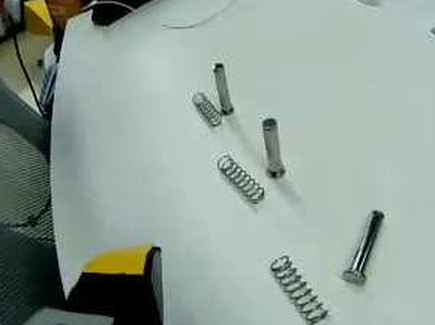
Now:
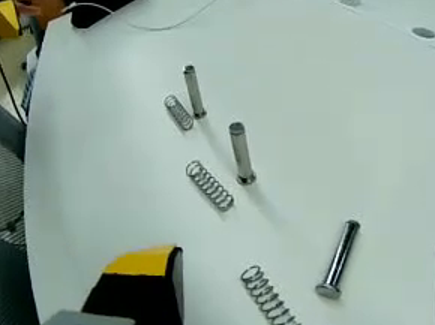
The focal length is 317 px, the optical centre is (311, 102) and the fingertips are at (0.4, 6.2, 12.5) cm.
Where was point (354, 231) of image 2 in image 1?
[378, 221]
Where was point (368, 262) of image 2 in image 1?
[392, 252]
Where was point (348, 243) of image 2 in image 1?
[373, 232]
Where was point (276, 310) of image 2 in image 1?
[305, 298]
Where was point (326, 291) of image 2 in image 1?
[352, 276]
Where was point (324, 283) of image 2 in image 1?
[351, 269]
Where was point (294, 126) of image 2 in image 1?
[321, 122]
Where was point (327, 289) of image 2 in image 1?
[354, 275]
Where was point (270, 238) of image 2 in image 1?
[300, 229]
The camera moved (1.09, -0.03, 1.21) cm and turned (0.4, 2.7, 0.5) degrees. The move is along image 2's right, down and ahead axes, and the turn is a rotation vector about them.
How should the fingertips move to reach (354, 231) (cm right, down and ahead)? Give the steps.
In image 1: (378, 221)
Lens distortion: too large to triangulate
Depth ≈ 20.9 cm
Right of the camera ≈ 3.0 cm
Down from the camera ≈ 9.1 cm
Offset = (right, down, depth) - fingertips = (3.0, 9.1, 20.9) - (0.4, 6.2, 12.5) = (2.6, 2.9, 8.4) cm
Would the fingertips close on that exact spot? no
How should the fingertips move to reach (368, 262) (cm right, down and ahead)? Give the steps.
In image 1: (392, 252)
Lens distortion: too large to triangulate
Depth ≈ 19.5 cm
Right of the camera ≈ 3.9 cm
Down from the camera ≈ 11.0 cm
Offset = (right, down, depth) - fingertips = (3.9, 11.0, 19.5) - (0.4, 6.2, 12.5) = (3.5, 4.8, 7.0) cm
Would the fingertips close on that exact spot? no
